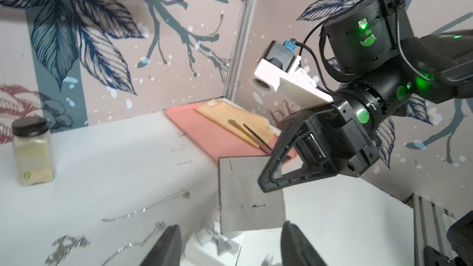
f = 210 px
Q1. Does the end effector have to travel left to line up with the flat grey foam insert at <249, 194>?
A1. no

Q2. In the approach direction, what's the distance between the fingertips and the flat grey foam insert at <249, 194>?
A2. 93 millimetres

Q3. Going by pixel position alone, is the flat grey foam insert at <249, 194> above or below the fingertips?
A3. above

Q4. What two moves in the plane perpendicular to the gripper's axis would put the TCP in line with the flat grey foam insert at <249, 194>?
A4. right 20 millimetres; down 75 millimetres

